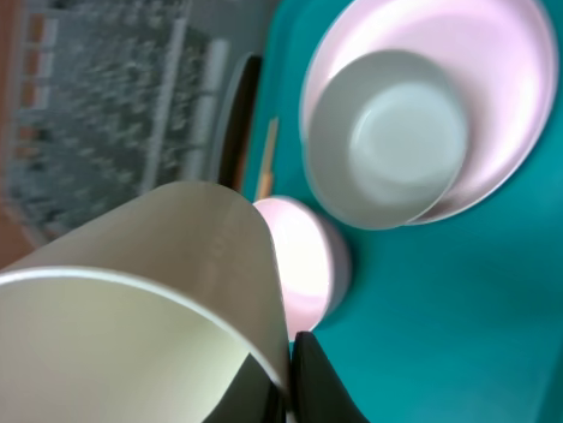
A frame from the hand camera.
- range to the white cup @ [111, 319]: 11.9 cm
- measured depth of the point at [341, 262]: 31.3 cm
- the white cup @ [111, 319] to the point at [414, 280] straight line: 23.5 cm
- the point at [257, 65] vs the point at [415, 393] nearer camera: the point at [415, 393]
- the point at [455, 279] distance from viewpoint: 27.6 cm
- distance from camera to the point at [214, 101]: 37.8 cm
